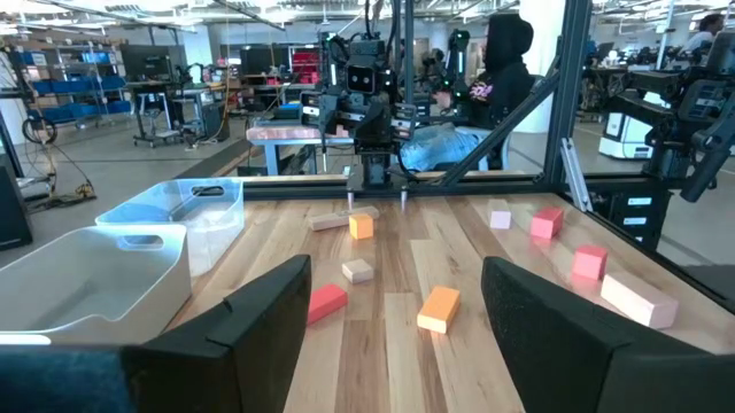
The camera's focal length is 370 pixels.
After rotating the picture half a turn, is the orange block seen at (438, 309) on the left or right of the red block seen at (325, 303)?

left

Would moving the orange block seen at (438, 309) a bit to the left, as the camera sees it, bring it sideways closer to the red block seen at (325, 303)?

yes

